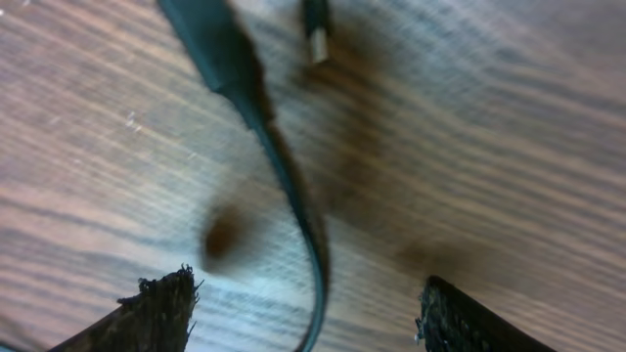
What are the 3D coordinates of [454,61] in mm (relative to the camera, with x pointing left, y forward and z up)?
(-36, 80, 29)

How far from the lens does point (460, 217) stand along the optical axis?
9.3 centimetres

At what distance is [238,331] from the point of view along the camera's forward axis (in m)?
0.115

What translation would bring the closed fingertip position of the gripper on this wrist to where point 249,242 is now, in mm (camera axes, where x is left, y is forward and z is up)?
(19, 7, 13)

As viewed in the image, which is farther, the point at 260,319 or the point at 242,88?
the point at 260,319

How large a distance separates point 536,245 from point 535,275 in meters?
0.010

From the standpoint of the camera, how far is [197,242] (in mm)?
104

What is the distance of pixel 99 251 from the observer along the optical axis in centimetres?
10.8

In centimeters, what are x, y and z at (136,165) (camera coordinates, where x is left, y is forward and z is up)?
(5.3, 9.7, 0.3)

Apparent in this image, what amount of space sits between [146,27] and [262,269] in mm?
78

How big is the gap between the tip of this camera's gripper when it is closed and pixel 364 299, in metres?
0.022

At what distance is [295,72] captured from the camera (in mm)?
84

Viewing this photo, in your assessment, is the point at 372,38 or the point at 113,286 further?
the point at 113,286

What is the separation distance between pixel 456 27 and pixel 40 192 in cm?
13.3

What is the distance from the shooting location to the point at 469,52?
0.258 feet

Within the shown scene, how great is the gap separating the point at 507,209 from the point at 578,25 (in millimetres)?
49

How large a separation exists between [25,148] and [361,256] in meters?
0.110

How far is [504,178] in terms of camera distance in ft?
0.289

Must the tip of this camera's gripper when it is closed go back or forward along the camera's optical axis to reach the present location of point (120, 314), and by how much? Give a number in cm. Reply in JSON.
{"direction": "back", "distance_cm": 2.9}

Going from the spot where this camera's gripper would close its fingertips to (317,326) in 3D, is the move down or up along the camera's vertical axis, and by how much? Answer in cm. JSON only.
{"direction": "down", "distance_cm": 1.8}

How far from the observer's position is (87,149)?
0.316ft

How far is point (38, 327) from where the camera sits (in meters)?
0.123

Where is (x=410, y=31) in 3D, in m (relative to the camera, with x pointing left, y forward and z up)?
(-0.025, 0.078, 0.035)
